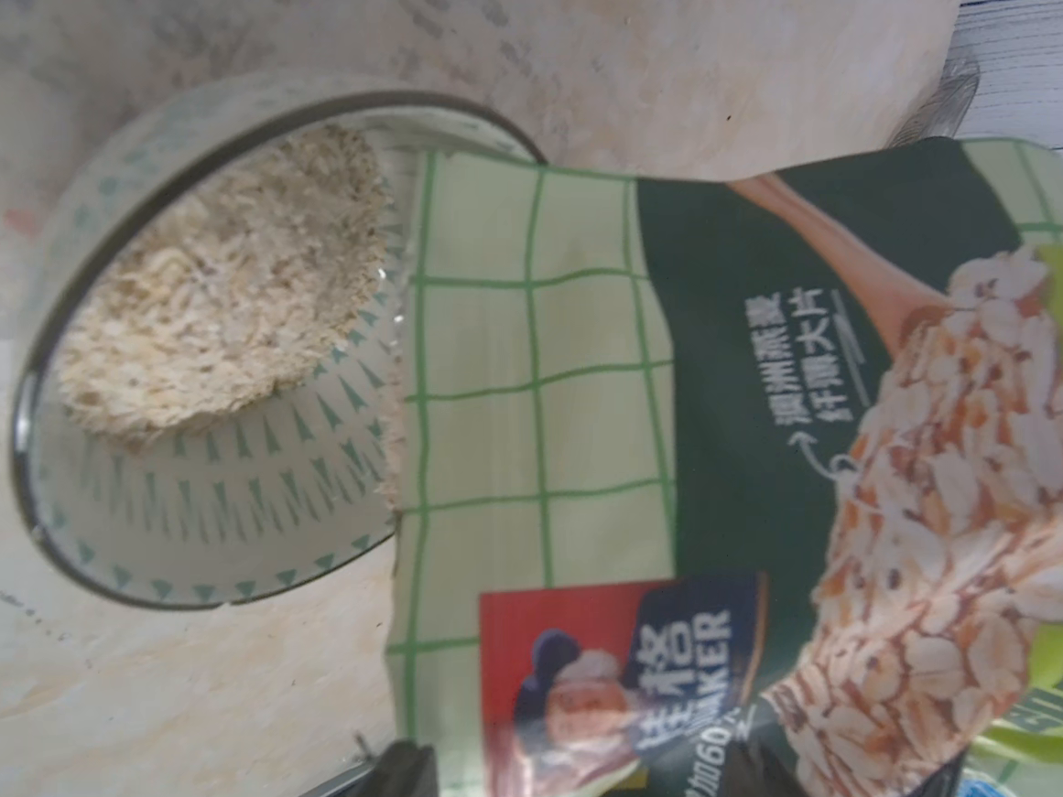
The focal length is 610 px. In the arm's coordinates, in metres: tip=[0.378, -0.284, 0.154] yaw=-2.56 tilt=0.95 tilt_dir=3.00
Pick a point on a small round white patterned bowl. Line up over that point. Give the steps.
Small round white patterned bowl: pixel (202, 520)
Going straight down, the gripper lands at: (232, 377)
Offset right in the image: about -0.024 m
Offset up in the image: about -0.033 m
Image right, in the arm's axes = (cos(yaw), sin(yaw)) = (cos(-2.56), sin(-2.56)) = (-0.836, -0.549)
Image up, in the arm's axes = (-sin(yaw), cos(yaw)) = (0.549, -0.836)
Move = offset right * image right + offset up * image up = -0.024 * (-0.836, -0.549) + (-0.033) * (0.549, -0.836) = (0.002, 0.041) m
New position = tip + move = (0.378, -0.284) + (0.002, 0.041) = (0.380, -0.243) m
Distance to move = sqrt(0.002^2 + 0.041^2) = 0.041 m
Lined up to begin with (within 0.02 m)? 0.041 >= 0.02, so no
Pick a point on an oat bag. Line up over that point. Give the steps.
Oat bag: pixel (812, 420)
Going straight down, the gripper lands at: (232, 377)
Offset right in the image: about 0.064 m
Offset up in the image: about 0.014 m (measured in the arm's xy plane; from this camera angle, the point appears below the landing spot)
Image right, in the arm's axes = (cos(yaw), sin(yaw)) = (cos(-2.56), sin(-2.56)) = (-0.836, -0.549)
Image up, in the arm's axes = (-sin(yaw), cos(yaw)) = (0.549, -0.836)
Move = offset right * image right + offset up * image up = 0.064 * (-0.836, -0.549) + 0.014 * (0.549, -0.836) = (-0.046, -0.047) m
New position = tip + move = (0.378, -0.284) + (-0.046, -0.047) = (0.332, -0.331) m
Distance to move = sqrt((-0.046)^2 + (-0.047)^2) = 0.066 m
Lined up to begin with (within 0.02 m)? 0.066 >= 0.02, so no
